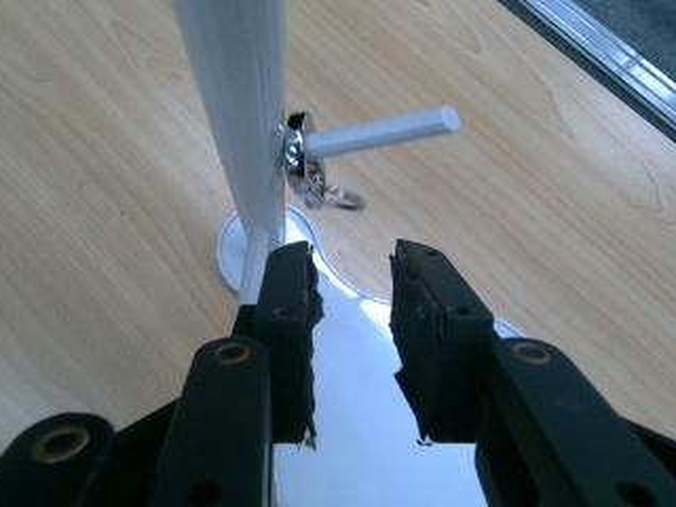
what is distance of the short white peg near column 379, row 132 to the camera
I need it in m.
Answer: Its depth is about 0.124 m.
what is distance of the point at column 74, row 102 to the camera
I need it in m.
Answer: Its depth is about 0.282 m.
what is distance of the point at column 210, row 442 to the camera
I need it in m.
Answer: Its depth is about 0.053 m.
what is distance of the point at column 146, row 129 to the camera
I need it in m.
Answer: Its depth is about 0.281 m.
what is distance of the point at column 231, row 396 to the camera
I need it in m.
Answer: Its depth is about 0.061 m.
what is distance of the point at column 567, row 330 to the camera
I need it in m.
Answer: Its depth is about 0.275 m.
